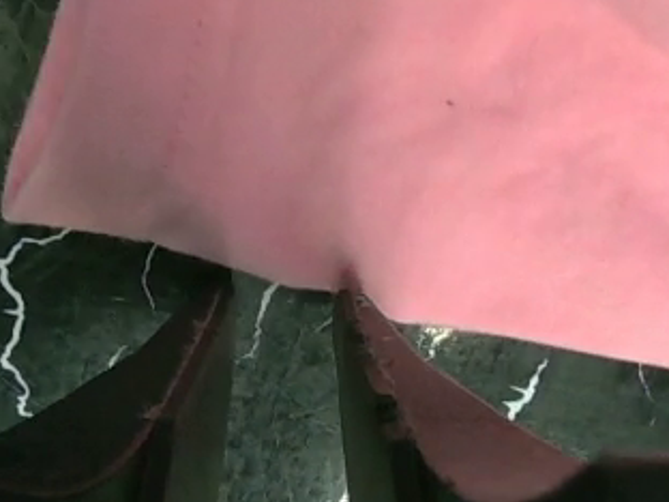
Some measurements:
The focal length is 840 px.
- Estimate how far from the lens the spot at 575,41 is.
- 0.14 m
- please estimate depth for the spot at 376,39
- 0.13 m
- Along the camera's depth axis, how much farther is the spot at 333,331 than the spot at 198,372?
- 0.05 m
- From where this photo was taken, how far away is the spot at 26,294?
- 0.14 m
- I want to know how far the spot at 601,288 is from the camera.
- 0.16 m
